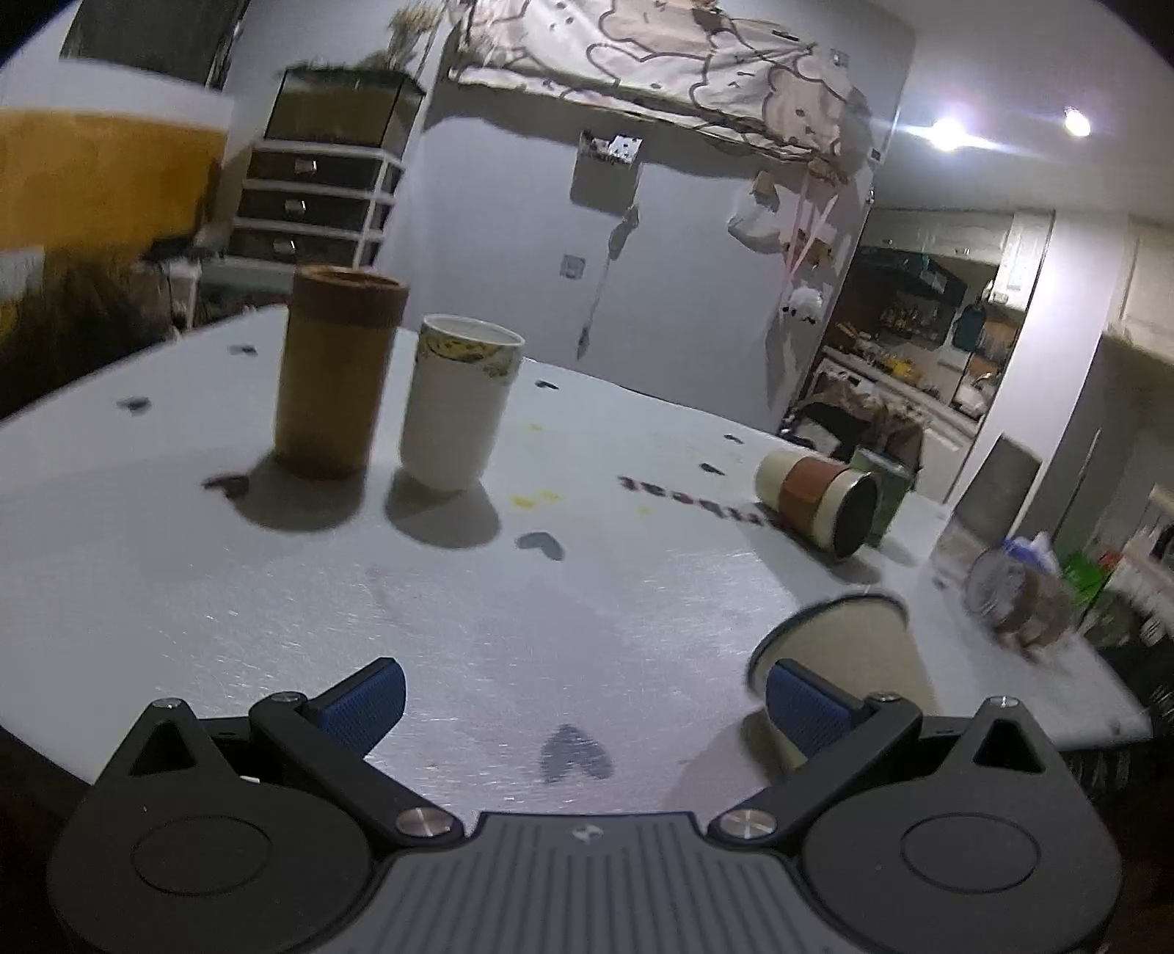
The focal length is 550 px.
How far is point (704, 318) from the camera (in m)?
1.256
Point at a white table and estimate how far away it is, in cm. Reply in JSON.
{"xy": [514, 624], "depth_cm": 25.1}
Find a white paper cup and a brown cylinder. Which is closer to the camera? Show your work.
White paper cup: pixel (459, 412), depth ≈ 30.5 cm
Brown cylinder: pixel (338, 371), depth ≈ 27.7 cm
Depths: 27.7 < 30.5
Answer: brown cylinder
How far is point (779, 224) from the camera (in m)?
1.129
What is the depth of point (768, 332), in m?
1.271
